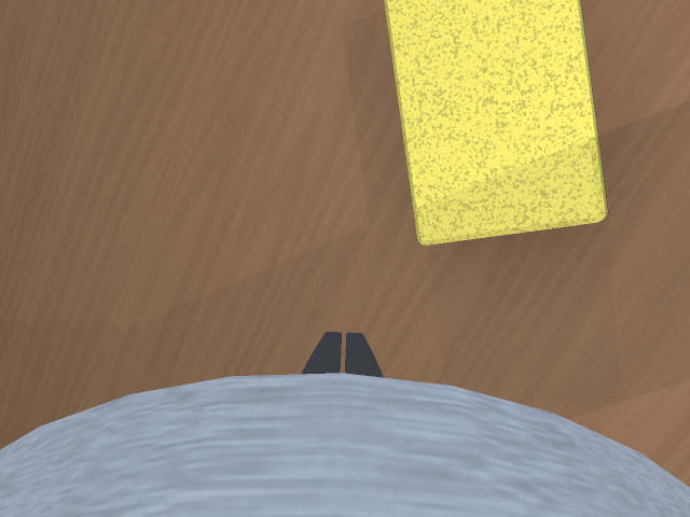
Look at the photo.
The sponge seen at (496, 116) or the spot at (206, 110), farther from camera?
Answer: the spot at (206, 110)
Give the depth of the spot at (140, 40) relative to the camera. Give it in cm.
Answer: 31.2 cm
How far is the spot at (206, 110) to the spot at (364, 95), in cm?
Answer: 9.7 cm
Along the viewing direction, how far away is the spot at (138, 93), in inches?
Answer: 12.4 in
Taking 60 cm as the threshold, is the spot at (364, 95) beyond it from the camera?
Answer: no
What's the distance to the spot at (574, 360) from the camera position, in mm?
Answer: 214 mm
